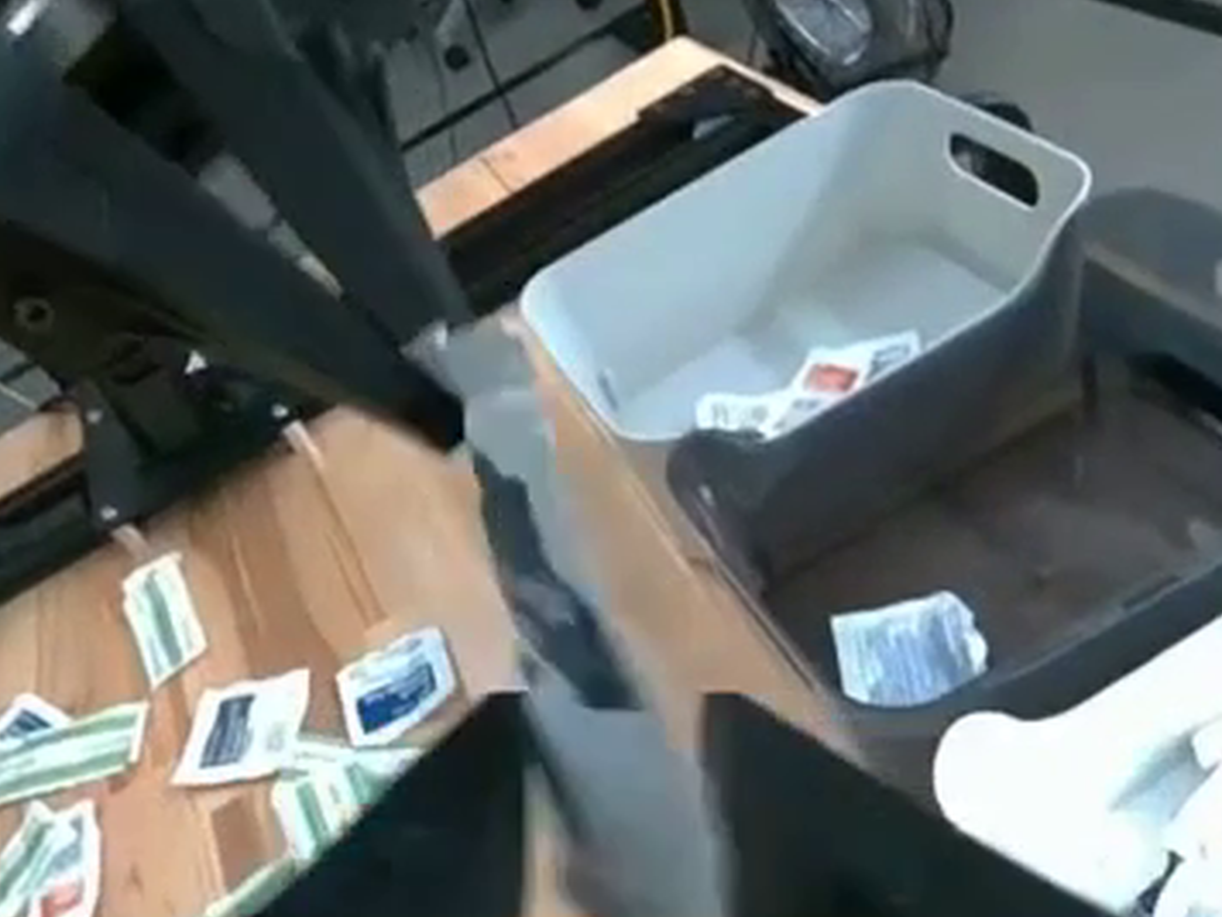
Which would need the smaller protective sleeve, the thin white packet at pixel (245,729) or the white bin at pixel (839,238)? the thin white packet
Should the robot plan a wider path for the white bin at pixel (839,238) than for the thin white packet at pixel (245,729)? yes
